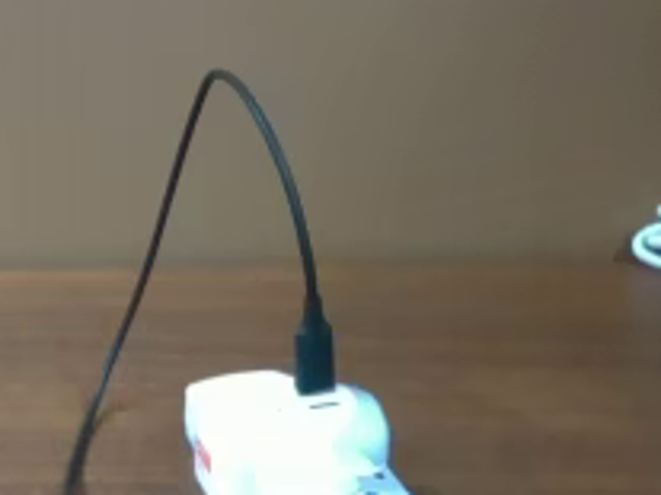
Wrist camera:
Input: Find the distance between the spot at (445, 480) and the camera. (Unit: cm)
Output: 44.0 centimetres.
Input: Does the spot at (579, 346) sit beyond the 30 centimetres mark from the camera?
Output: Yes.
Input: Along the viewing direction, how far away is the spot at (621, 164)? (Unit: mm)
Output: 660 millimetres.
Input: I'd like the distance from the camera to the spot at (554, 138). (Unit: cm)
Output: 64.6 centimetres.
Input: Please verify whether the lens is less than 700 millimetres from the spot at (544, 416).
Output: Yes.
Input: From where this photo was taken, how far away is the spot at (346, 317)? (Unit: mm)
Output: 575 millimetres.
